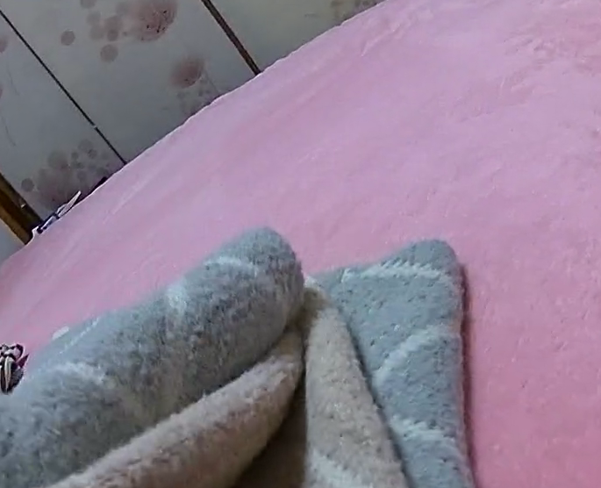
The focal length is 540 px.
**How much extra distance from the camera does the surface at (429,305) have compared with the surface at (412,441)? Reply in plain English.**
Around 4.8 centimetres deeper.

**How much extra distance from the camera does the surface at (221,112) have compared with the surface at (510,305)? Reply in plain English.**
Around 98.8 centimetres deeper.

**How much extra distance from the camera does the surface at (294,433) have compared with the surface at (115,364)? Reply in plain English.**
Around 2.4 centimetres deeper.

**Where along the depth axis is the surface at (97,452), counting from the camera? Reply in plain English.**
11.3 centimetres.

**Measure how far the surface at (97,452) and the surface at (294,433) are from each other. Reply in plain English.**
Around 6.4 centimetres, point to point.

**Estimate the true distance between the surface at (429,305) and the surface at (221,112). Reply in plain English.**
Estimated: 106.0 centimetres.

**Please compute the straight-line distance between the surface at (412,441) and the surface at (115,364). Reply in plain English.**
8.9 centimetres

